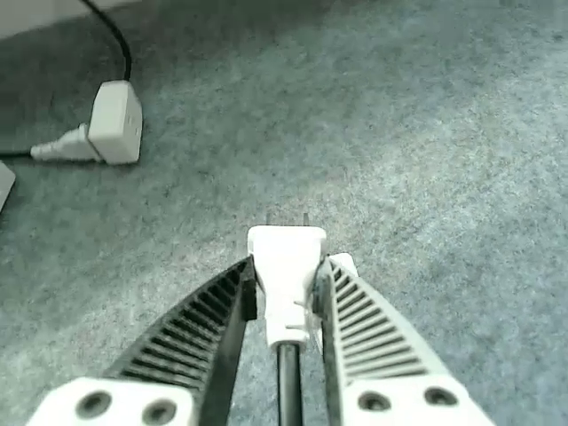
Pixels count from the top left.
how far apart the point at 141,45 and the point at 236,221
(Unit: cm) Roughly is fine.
18
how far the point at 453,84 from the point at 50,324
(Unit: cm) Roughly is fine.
33
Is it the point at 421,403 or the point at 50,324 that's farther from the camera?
point at 50,324
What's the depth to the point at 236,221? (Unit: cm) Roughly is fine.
25
